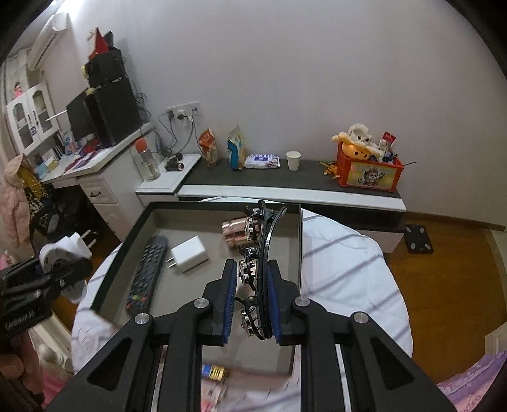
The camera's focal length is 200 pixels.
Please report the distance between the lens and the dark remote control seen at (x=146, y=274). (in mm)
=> approximately 275 mm
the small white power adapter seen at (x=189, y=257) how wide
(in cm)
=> approximately 4.2 cm
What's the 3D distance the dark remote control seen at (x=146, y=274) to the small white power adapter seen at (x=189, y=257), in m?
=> approximately 0.082 m
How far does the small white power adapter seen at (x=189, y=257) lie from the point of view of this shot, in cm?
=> approximately 28.3 cm
